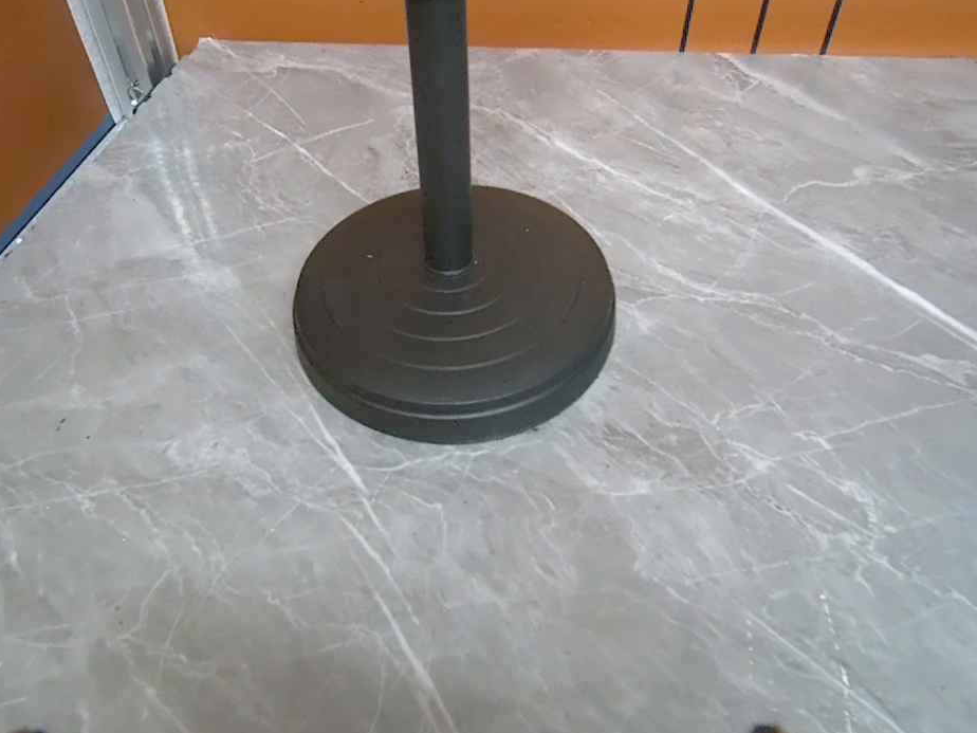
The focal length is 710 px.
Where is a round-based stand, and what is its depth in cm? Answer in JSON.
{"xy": [443, 356], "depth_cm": 22.2}
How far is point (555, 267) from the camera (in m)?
0.24
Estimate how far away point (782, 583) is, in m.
0.18
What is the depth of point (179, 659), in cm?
18.3
